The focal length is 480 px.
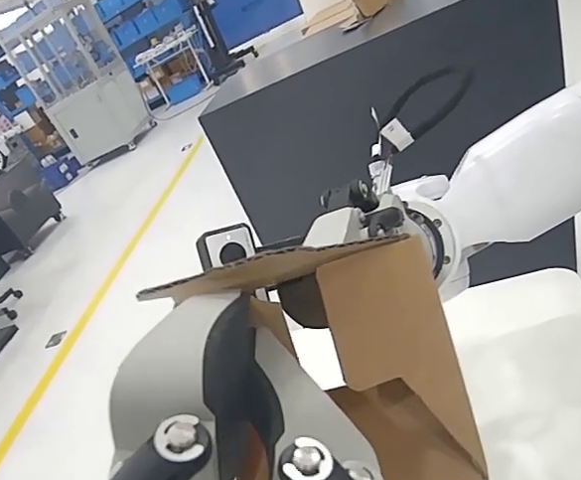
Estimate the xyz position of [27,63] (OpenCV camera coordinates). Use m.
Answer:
(-3.317, -2.247, 6.111)

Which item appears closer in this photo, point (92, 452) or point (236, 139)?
point (236, 139)

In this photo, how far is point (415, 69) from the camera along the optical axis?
1.04 metres

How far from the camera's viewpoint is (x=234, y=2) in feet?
22.74

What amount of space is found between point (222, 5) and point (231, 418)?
7.59m

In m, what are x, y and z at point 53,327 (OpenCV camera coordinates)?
(-1.416, 0.501, 2.672)

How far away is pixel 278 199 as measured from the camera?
3.946 ft

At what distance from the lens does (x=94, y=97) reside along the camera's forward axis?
586.7cm

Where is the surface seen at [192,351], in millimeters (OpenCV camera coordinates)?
(-22, 24, 101)

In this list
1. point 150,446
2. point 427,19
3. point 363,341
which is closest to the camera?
point 150,446

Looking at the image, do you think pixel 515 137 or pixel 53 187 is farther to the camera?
pixel 53 187

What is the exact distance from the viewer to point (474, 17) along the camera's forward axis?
0.99 m

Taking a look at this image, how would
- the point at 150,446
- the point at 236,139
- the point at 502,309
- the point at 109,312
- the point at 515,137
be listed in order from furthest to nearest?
the point at 109,312 → the point at 236,139 → the point at 502,309 → the point at 515,137 → the point at 150,446

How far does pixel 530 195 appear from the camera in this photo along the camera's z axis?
0.37 metres

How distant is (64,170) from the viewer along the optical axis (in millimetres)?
6094

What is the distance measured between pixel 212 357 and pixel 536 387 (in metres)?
0.48

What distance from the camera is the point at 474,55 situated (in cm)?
101.6

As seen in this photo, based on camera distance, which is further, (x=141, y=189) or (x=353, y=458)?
(x=141, y=189)

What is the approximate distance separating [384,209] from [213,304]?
6.69 inches

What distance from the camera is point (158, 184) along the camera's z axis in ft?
13.77

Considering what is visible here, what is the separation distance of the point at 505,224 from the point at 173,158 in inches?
181.01

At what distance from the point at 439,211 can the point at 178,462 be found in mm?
337

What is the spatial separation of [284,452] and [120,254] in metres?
3.32
